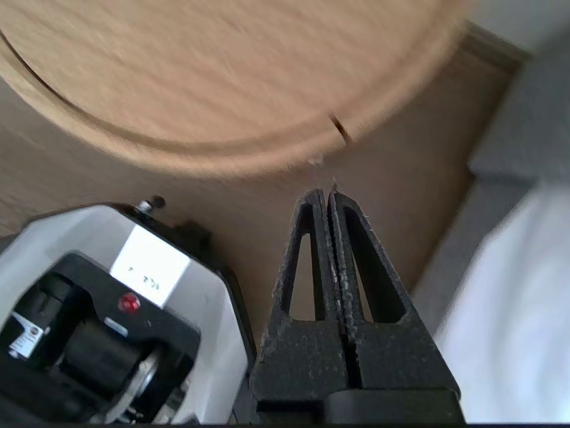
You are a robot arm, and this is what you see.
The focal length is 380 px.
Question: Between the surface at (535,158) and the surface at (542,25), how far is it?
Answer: 285 millimeters or so.

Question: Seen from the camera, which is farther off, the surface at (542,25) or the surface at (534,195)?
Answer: The surface at (542,25) is further away.

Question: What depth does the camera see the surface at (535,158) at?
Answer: I'd estimate 522 millimeters.

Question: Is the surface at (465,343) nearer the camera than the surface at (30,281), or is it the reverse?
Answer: Pretty sure it's the surface at (465,343).

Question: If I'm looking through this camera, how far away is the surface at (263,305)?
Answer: 846 millimeters, roughly.

